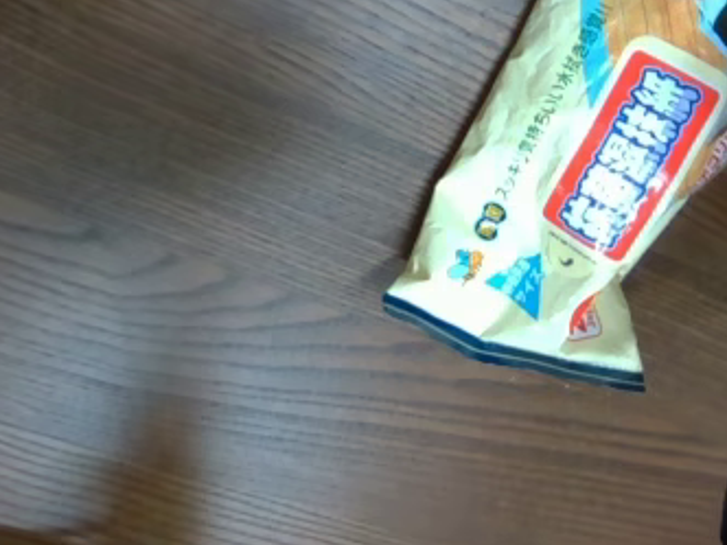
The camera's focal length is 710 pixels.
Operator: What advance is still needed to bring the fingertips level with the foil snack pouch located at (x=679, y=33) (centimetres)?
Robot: 25.7
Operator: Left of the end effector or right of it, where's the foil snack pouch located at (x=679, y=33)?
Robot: right
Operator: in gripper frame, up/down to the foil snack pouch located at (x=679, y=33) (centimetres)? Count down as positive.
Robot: -1.2
